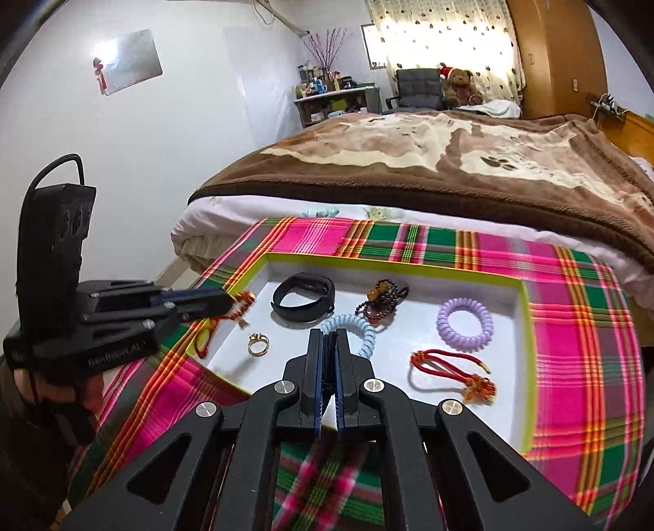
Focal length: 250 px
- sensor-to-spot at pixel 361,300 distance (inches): 10
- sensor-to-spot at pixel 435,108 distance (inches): 66
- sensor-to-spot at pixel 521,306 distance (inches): 7
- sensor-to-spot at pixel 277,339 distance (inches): 9
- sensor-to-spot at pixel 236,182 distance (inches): 25
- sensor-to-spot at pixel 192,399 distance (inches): 8
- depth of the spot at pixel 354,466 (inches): 5
